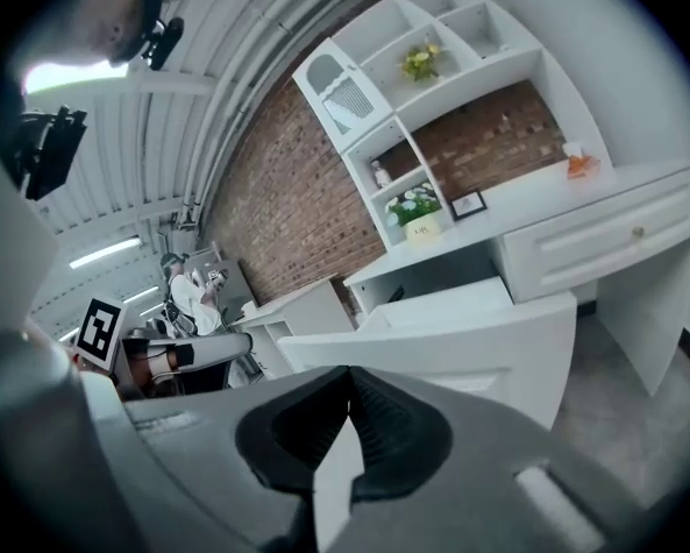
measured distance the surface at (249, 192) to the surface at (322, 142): 1.04 metres
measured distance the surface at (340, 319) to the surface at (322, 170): 1.08 metres
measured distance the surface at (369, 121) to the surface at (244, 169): 1.62 metres
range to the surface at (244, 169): 1.56 metres
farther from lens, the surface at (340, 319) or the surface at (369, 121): The surface at (340, 319)
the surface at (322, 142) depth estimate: 1.04 metres
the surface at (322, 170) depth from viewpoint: 1.12 metres
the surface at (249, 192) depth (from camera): 1.63 metres
